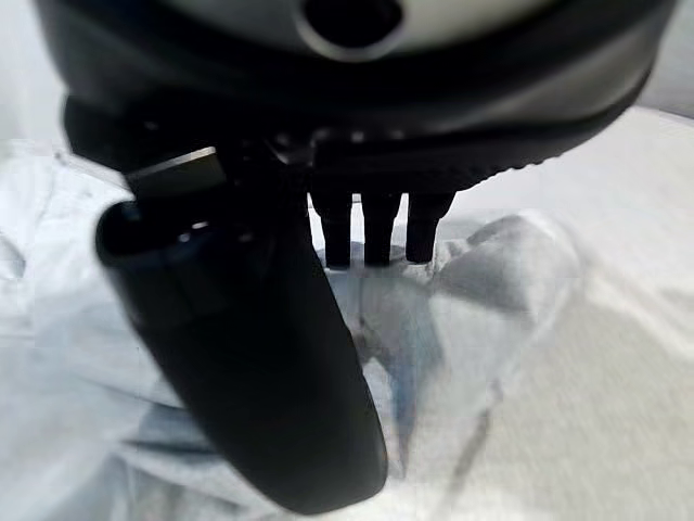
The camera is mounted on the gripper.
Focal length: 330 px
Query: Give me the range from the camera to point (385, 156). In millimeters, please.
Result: 63 mm
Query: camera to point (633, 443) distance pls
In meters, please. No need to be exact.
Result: 0.15 m
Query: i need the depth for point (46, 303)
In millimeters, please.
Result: 240 mm
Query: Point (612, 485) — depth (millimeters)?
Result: 142 mm
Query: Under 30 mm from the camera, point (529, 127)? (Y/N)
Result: N
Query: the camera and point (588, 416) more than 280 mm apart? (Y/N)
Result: N
